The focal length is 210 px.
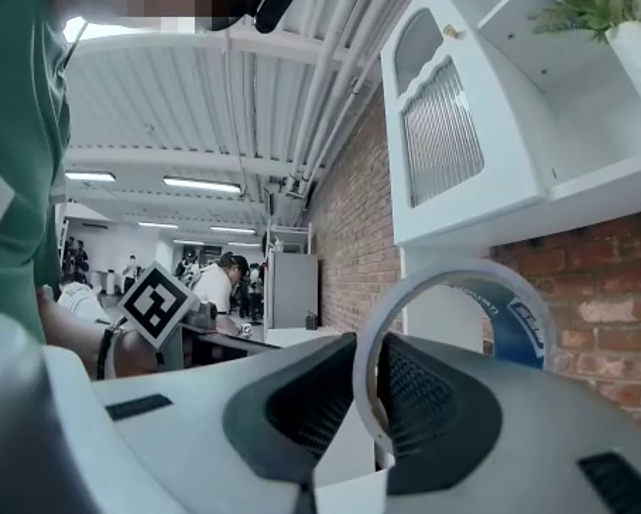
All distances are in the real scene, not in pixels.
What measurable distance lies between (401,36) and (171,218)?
15.375 ft

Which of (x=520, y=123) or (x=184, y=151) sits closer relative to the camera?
(x=520, y=123)

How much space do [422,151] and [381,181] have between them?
35.11 inches

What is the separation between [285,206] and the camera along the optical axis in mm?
3782

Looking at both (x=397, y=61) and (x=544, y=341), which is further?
(x=397, y=61)

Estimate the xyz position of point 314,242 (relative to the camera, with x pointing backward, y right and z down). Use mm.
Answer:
(-3112, -95, -213)

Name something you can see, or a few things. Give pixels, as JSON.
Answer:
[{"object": "ring", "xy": [523, 324]}]

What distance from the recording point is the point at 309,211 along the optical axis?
12.216 ft

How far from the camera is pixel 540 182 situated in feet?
0.444

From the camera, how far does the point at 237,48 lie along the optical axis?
104.6cm

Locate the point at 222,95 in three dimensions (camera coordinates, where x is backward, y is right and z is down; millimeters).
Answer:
(-1701, -1030, -1501)

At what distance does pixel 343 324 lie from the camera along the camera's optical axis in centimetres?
174.6

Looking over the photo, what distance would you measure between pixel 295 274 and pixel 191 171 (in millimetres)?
2320

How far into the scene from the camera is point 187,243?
165.22 inches

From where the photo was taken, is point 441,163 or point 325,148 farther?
point 325,148

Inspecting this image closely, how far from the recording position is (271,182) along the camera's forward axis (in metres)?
3.392

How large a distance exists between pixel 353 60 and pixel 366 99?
1.417ft

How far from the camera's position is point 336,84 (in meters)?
1.239
